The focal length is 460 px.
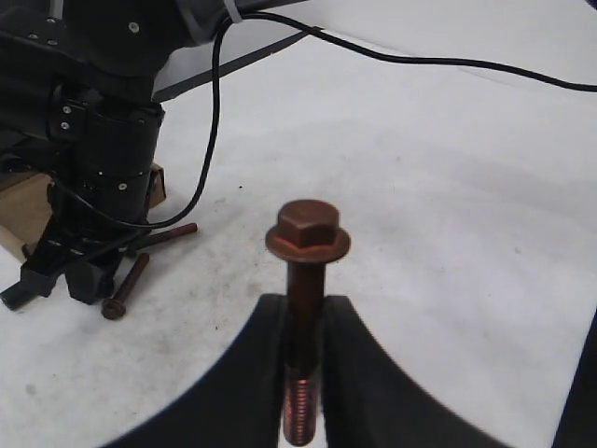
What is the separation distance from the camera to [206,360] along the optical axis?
1.202 feet

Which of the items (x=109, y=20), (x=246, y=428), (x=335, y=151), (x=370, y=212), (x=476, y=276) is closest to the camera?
(x=246, y=428)

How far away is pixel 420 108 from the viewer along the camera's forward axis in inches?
27.08

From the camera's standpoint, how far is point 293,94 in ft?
2.334

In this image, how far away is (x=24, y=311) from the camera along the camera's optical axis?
39.8 cm

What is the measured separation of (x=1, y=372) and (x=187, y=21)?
0.297 m

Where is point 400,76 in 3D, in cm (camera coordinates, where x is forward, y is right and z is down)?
(76.9, 16.9, -21.3)

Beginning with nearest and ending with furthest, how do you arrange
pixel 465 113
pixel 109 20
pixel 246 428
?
pixel 246 428 → pixel 109 20 → pixel 465 113

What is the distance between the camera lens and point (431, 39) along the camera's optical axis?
0.793 metres

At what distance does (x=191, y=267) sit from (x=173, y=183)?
0.136m

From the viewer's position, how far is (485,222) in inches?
19.59

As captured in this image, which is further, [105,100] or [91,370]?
[91,370]

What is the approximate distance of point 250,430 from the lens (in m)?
0.062

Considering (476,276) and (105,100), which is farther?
(476,276)

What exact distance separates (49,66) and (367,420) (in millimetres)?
287

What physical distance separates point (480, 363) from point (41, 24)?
1.293 feet

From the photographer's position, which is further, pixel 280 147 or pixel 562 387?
pixel 280 147

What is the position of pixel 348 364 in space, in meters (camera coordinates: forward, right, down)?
(0.083, 0.009, 0.029)

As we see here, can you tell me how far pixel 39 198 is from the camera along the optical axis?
507mm

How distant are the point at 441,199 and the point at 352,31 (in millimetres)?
492

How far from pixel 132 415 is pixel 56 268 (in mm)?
118

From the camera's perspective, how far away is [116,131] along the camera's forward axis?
301mm

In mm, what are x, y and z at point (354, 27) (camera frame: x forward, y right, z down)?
(881, 104, -336)
